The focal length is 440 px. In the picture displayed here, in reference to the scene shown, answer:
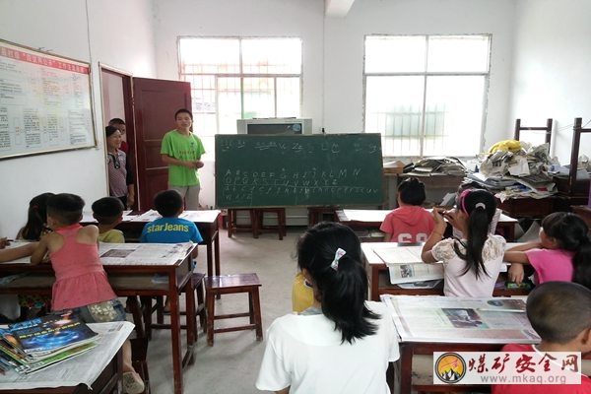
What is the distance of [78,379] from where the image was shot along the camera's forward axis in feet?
3.62

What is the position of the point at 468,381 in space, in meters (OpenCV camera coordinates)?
(0.52, 0.56, 1.32)

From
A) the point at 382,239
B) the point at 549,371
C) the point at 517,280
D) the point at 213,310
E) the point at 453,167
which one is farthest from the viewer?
the point at 453,167

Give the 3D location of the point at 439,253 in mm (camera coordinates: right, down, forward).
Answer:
(582, 229, 1771)

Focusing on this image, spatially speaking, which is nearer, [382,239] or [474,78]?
[382,239]

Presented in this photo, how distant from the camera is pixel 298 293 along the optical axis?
1.57 metres

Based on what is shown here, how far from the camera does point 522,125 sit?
566cm

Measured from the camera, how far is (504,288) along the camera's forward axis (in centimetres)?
191

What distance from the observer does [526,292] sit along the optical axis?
193 cm

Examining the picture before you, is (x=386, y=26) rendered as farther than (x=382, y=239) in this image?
Yes

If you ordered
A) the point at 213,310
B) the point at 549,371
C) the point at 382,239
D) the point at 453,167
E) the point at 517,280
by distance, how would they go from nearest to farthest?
the point at 549,371
the point at 517,280
the point at 213,310
the point at 382,239
the point at 453,167

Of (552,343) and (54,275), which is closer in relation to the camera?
(552,343)

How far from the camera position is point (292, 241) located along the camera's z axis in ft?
16.4

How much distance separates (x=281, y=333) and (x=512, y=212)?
3.84m

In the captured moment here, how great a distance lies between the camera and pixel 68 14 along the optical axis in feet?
11.5

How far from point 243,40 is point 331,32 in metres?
1.19

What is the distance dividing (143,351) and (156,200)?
100cm

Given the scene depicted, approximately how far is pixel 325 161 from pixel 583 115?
2768 millimetres

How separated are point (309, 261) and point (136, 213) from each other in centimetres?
251

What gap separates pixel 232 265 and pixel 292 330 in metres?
3.19

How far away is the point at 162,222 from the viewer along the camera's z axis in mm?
2625

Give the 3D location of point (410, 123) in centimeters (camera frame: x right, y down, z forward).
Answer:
(161, -103, 617)

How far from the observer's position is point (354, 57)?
19.4ft
